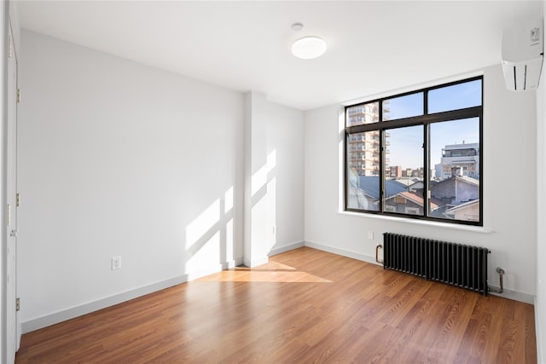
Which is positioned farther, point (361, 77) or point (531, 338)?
point (361, 77)

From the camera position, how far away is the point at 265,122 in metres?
4.17

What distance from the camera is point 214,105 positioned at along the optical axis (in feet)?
12.1

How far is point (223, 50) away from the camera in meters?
2.69

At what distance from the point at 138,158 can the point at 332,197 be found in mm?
3168

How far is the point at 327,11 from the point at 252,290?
2.96m

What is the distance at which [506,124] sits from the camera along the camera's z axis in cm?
291

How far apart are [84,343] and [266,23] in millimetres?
3069

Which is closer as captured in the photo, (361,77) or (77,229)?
(77,229)

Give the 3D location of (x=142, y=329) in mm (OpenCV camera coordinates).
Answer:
(-1176, 1335, 2375)

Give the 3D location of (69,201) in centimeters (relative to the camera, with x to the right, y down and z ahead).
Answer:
(-195, 19, 252)

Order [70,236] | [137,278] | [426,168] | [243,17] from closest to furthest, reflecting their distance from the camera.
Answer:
[243,17] < [70,236] < [137,278] < [426,168]

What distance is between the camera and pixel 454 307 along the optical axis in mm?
2760

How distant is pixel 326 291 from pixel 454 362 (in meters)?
1.38

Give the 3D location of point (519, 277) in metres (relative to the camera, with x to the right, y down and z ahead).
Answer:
(2.68, 1.04, 2.86)

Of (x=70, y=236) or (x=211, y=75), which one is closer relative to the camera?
(x=70, y=236)

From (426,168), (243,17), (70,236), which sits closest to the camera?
(243,17)

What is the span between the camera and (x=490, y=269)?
3047mm

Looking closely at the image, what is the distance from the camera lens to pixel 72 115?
2539mm

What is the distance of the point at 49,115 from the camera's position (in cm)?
241

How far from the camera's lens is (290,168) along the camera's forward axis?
4926 mm

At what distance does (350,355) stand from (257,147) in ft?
9.50

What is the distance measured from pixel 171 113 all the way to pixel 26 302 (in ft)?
7.55
